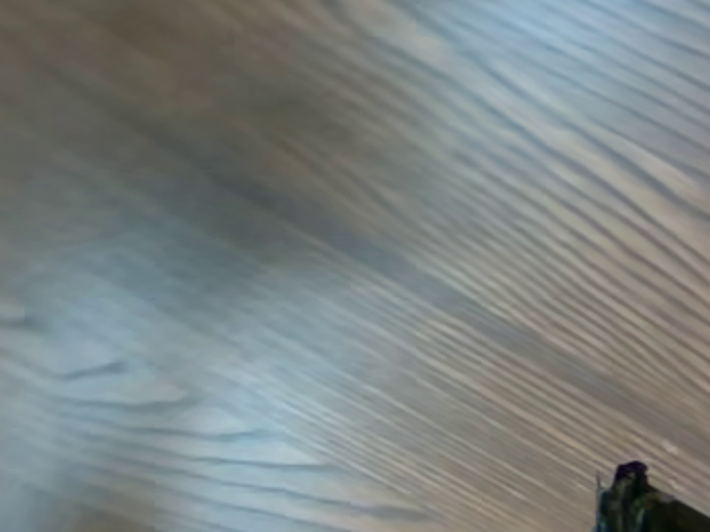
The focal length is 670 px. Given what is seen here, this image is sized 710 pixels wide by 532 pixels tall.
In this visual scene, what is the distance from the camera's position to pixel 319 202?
0.757 feet

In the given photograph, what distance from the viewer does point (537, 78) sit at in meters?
0.218

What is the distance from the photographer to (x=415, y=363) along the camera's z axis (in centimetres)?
25.6

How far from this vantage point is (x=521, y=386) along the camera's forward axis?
0.858ft

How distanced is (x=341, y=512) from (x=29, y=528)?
5.56 inches

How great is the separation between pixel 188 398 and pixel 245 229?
0.076 meters

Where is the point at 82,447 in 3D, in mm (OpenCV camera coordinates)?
(-115, 76, 267)

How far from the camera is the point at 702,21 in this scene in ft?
0.701

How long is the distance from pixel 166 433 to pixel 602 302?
17.6 centimetres

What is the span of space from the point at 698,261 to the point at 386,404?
0.123m

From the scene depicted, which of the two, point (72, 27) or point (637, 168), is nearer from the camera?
point (72, 27)

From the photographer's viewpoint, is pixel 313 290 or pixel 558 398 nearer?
pixel 313 290

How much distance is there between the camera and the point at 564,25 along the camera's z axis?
0.696ft

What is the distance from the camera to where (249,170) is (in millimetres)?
225

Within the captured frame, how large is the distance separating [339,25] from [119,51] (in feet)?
0.235

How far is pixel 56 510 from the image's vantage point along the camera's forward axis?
279 mm

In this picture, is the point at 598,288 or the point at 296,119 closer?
the point at 296,119

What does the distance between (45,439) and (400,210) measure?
174 millimetres

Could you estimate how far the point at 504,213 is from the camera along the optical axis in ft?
0.770

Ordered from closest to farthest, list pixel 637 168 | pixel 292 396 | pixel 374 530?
pixel 637 168 → pixel 292 396 → pixel 374 530

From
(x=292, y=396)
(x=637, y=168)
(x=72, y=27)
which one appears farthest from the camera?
(x=292, y=396)

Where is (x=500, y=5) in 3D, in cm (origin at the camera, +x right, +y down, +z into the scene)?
(4.4, -8.0, 20.9)

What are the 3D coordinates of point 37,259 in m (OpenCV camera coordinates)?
(-0.118, -0.002, 0.235)
